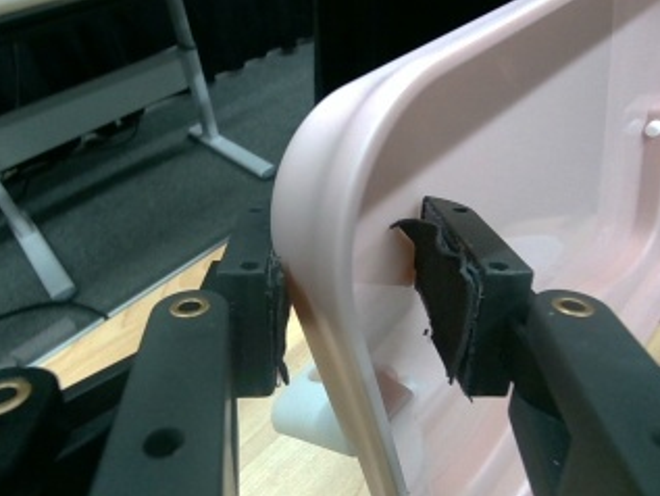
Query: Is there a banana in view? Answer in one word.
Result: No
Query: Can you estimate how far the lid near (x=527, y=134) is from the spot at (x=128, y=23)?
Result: Roughly 189 cm.
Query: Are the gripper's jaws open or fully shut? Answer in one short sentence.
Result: The gripper's jaws are open.
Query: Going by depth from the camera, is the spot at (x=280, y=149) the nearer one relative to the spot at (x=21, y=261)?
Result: No.
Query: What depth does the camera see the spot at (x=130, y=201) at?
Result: Roughly 162 cm.
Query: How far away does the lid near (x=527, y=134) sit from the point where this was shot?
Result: Roughly 17 cm.
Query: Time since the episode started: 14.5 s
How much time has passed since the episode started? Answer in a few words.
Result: 14.5 seconds
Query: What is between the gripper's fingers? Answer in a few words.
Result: The rim of a pale pink plastic object
